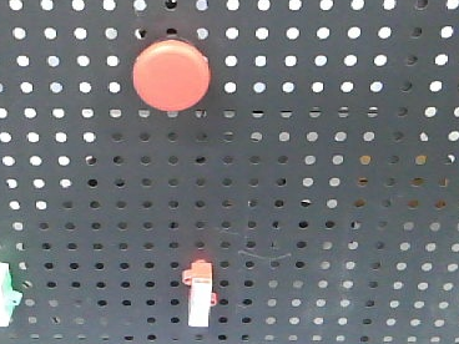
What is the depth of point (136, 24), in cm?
31.7
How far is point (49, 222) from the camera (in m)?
0.37
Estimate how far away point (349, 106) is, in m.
0.34
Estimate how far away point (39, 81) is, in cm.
33.1
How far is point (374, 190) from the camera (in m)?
0.36
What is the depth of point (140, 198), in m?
0.37
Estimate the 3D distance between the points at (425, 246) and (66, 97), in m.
0.24
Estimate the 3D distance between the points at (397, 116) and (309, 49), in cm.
6.8
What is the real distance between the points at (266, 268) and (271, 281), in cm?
1.0
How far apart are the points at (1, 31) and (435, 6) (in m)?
0.22
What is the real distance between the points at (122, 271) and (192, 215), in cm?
6.3
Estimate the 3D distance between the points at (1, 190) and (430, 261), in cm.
26.9
